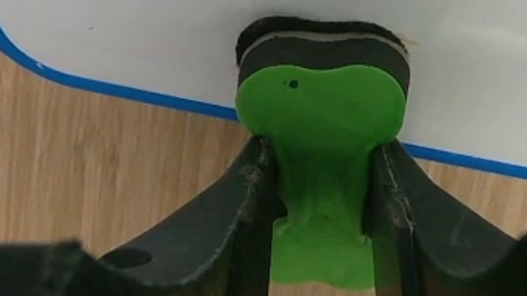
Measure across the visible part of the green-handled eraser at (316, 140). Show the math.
Actual size: about 6.8 cm
Edge pixels: (305, 280), (326, 22)
Size in the image = sqrt((326 - 305)^2 + (280 - 22)^2) = 259 px
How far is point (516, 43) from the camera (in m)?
0.14
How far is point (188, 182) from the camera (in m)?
0.20
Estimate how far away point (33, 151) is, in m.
0.21
